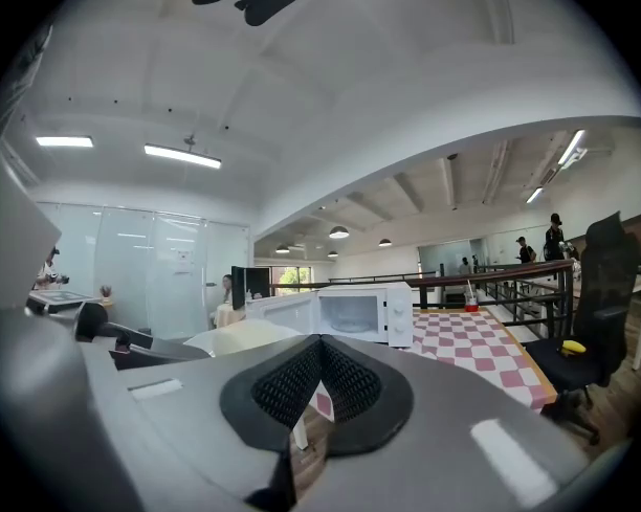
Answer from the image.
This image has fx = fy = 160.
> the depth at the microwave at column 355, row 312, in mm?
Roughly 860 mm.
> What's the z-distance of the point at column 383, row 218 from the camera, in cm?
Roughly 505.3 cm.
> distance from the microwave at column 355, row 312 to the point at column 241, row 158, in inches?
Roughly 139.5 in.
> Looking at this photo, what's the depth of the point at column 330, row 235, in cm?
Roughly 389.8 cm.
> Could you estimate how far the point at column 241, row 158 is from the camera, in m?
Roughly 2.780 m.
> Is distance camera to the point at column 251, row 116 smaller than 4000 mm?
Yes.
